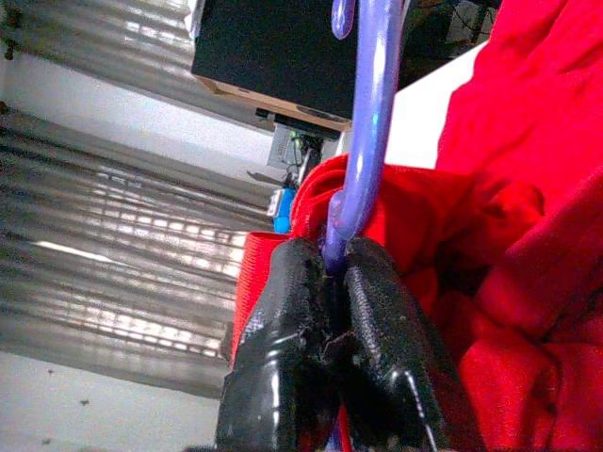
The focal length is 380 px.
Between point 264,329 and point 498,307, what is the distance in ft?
0.389

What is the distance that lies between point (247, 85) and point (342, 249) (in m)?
0.712

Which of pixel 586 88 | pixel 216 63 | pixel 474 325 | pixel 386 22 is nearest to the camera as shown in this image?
pixel 386 22

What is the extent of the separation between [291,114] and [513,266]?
2.697ft

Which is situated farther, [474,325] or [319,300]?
[474,325]

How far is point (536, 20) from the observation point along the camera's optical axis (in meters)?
0.267

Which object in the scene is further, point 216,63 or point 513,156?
point 216,63

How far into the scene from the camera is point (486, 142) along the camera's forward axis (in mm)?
269

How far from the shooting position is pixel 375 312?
0.064 meters

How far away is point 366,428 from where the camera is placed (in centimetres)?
6.0

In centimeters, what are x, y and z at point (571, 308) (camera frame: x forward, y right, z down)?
(14.6, 10.4, 3.2)

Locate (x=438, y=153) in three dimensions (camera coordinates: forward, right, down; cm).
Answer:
(34.6, 12.6, -6.6)

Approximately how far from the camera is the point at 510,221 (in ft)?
0.608

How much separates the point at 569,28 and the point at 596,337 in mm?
205

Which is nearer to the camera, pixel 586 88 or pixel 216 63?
pixel 586 88

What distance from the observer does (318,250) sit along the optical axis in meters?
0.088

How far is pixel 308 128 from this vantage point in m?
0.984

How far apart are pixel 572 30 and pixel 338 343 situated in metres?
0.280

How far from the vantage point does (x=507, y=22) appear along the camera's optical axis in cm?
29.2

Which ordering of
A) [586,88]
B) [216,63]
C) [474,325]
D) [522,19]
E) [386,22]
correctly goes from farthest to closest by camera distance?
[216,63]
[522,19]
[586,88]
[474,325]
[386,22]

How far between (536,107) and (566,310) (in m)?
0.147

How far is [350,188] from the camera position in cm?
6.6

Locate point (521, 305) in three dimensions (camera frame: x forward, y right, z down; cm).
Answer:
(14.4, 8.4, 3.1)
